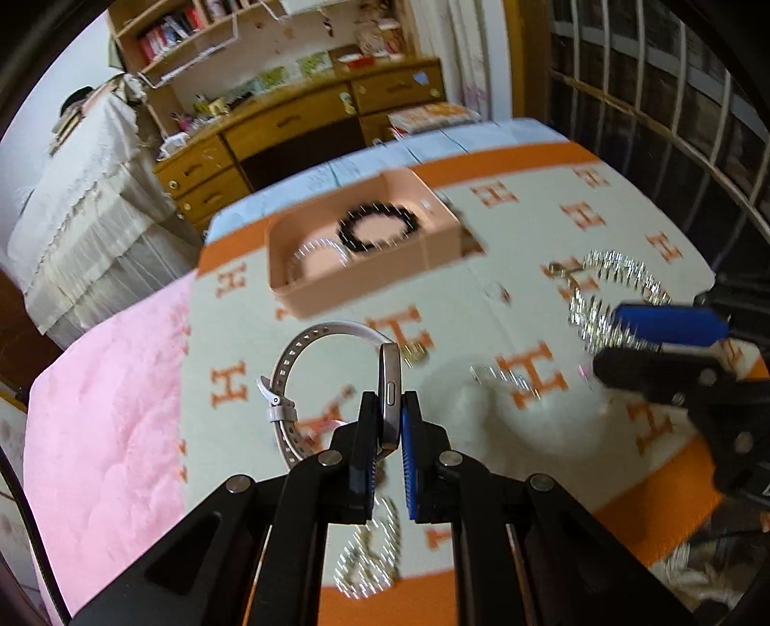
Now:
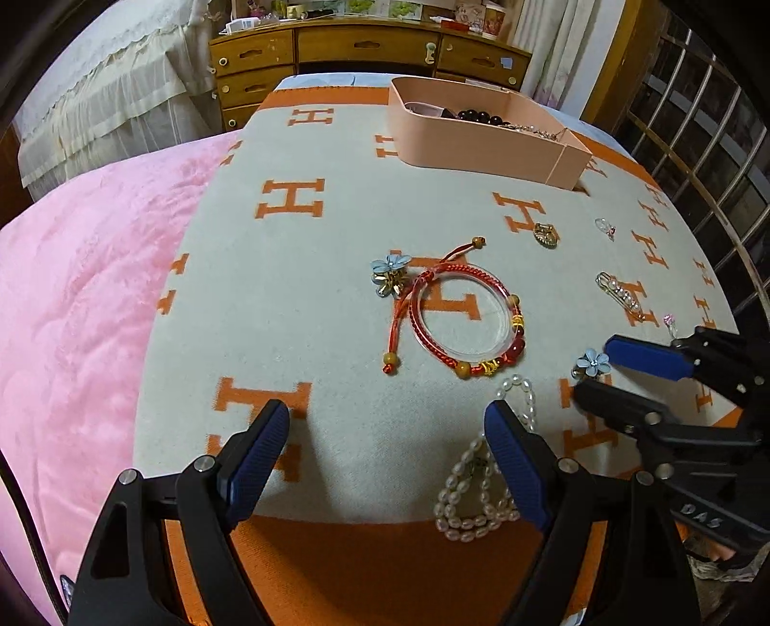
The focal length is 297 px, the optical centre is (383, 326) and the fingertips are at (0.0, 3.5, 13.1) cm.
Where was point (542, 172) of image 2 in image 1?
[417, 265]
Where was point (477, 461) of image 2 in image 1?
[355, 553]
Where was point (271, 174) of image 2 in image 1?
[213, 362]
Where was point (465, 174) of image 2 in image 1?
[344, 307]
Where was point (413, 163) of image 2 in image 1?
[301, 317]
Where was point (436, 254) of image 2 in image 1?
[315, 415]
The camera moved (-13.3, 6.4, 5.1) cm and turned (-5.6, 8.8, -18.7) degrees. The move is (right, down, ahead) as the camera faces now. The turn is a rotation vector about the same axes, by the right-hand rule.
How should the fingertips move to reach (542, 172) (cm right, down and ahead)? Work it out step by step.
In image 1: (417, 265)
Lens distortion: too large to triangulate
Estimated depth ≈ 21.2 cm
Right of the camera ≈ 14.3 cm
Down from the camera ≈ -13.9 cm
Offset = (right, down, depth) - fingertips = (14.3, -13.9, 21.2) - (0.0, 3.5, 13.1) = (14.3, -17.4, 8.1) cm
Between the fingers? no
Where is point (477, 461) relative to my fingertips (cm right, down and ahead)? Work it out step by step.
In image 1: (355, 553)
Lens distortion: too large to triangulate
Estimated depth ≈ 11.7 cm
Right of the camera ≈ 4.2 cm
Down from the camera ≈ 5.9 cm
Offset = (right, down, depth) - fingertips = (4.2, 5.9, 11.7) - (0.0, 3.5, 13.1) = (4.2, 2.4, -1.4) cm
Between the fingers? no
